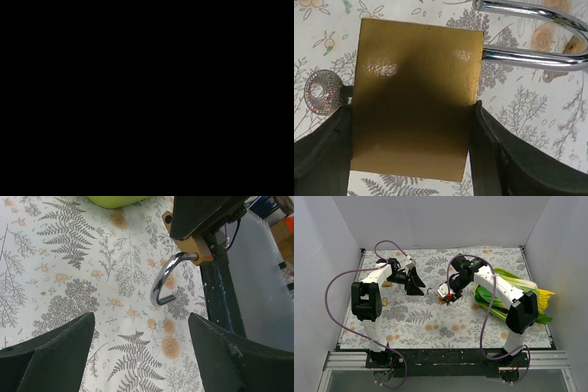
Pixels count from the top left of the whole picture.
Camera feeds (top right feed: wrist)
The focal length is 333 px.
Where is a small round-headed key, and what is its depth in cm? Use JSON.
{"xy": [321, 93], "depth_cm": 14.8}
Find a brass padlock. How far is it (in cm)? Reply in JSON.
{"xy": [411, 100], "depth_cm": 13.4}
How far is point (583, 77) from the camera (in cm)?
38.2
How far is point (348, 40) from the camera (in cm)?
29.3
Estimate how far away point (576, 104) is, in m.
0.39
